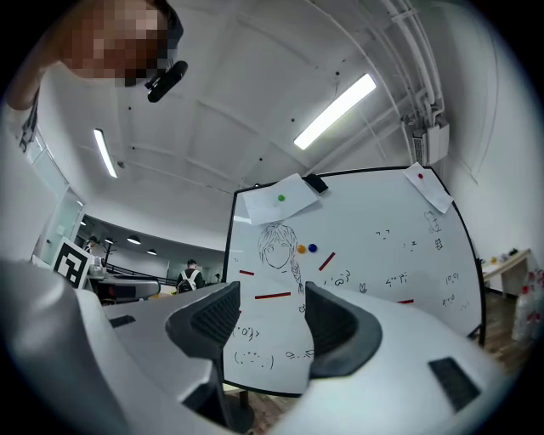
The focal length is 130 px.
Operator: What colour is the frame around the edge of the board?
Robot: Black
Operator: Let me know the depth of the spot at pixel x=297, y=154. I need it in m. Roughly is fine. Just the number.
Robot: 2.5
Operator: In this picture, how far from the camera is the green magnet seen at x=280, y=198, in m? Roughly is fine. Just the number.
Robot: 0.6
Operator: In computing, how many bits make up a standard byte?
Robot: Eight bits
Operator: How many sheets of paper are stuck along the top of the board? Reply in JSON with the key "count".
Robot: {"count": 2}
Operator: The spot at pixel x=183, y=233 is how far from the camera, in m? Roughly is fine. Just the number.
Robot: 3.2
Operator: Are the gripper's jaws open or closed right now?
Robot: Open
Operator: What's the depth to the spot at pixel x=350, y=149, in m? Roughly is fine. Just the number.
Robot: 2.2
